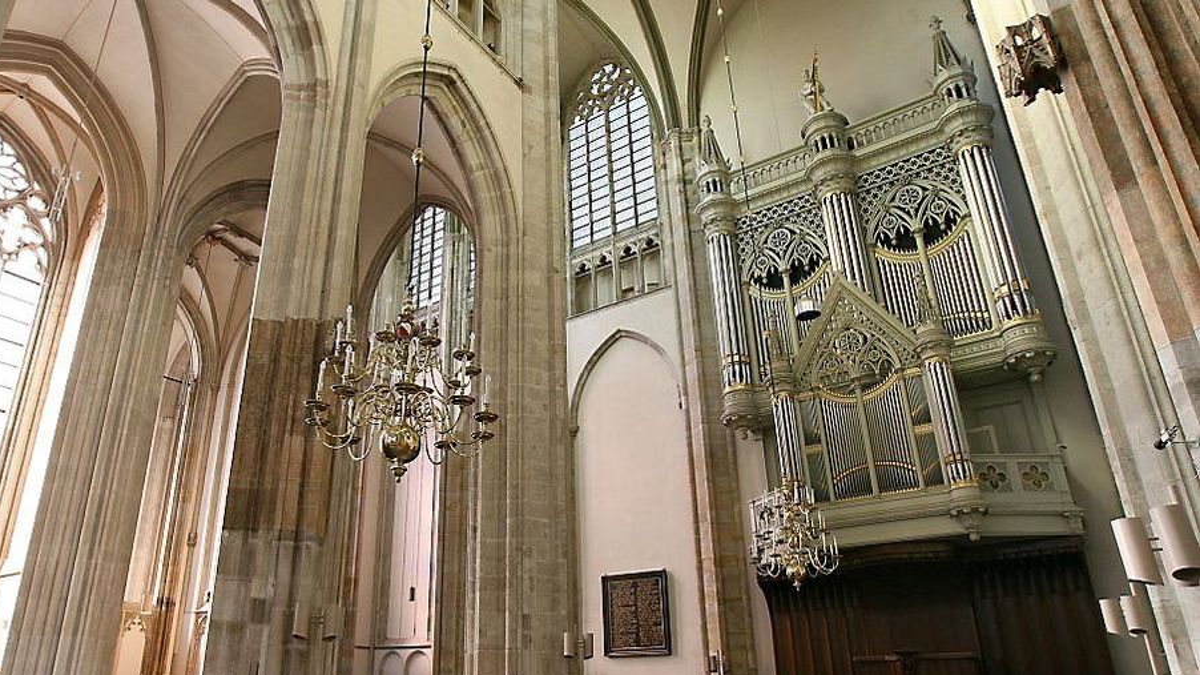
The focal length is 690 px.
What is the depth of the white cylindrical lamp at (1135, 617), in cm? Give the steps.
Edge pixels: (1128, 594), (1141, 635)
Physical size ≈ 30.7 cm
Size in the image = √((1141 - 1128)² + (635 - 594)²) = 43 px
Depth = focal length × physical size / size in the image = 690 × 30.7 / 43 = 492.6 cm
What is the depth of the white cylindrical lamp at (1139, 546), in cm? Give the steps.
Edge pixels: (1126, 516), (1147, 585)
Physical size ≈ 40.8 cm
Size in the image = √((1147 - 1126)² + (585 - 516)²) = 72 px
Depth = focal length × physical size / size in the image = 690 × 40.8 / 72 = 391.0 cm
